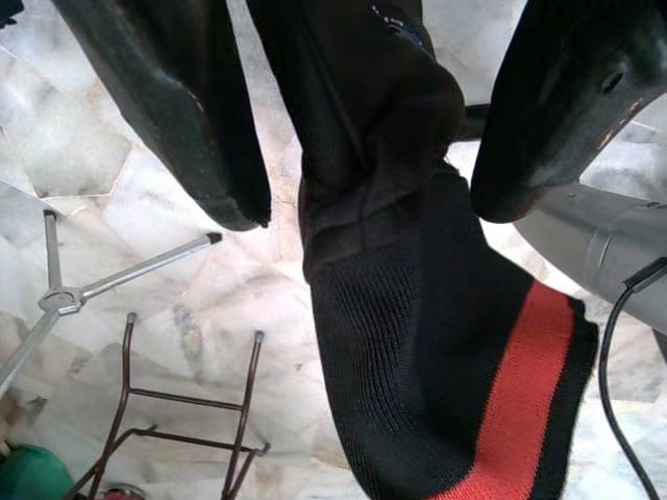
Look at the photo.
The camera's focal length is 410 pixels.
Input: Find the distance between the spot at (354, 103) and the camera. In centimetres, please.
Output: It's about 9.5 cm away.
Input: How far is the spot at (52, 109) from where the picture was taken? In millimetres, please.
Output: Looks like 894 mm.
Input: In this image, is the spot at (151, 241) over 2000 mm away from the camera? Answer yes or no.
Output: no
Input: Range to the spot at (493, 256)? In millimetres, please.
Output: The camera is 109 mm from the spot at (493, 256).
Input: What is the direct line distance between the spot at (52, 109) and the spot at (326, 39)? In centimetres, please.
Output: The distance is about 104.2 cm.
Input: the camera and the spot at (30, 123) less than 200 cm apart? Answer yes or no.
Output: yes
